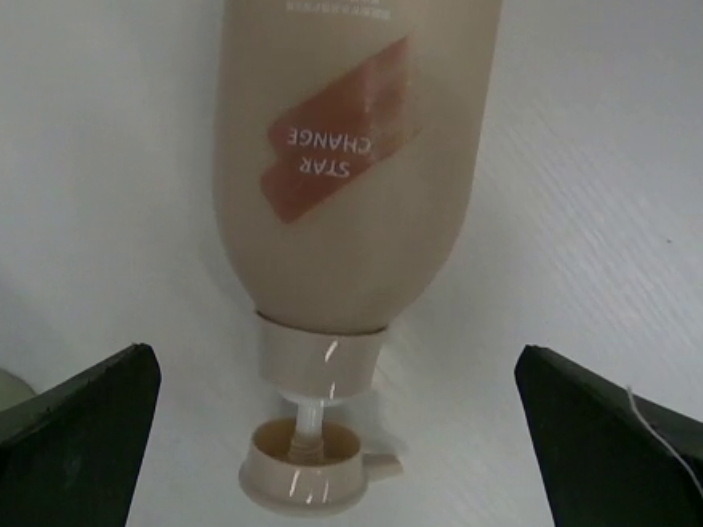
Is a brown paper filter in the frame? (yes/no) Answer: no
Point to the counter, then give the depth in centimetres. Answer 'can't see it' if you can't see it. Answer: (684, 135), 22.1 cm
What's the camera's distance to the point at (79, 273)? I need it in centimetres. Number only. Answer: 26.4
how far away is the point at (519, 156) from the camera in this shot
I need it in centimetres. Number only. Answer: 23.1
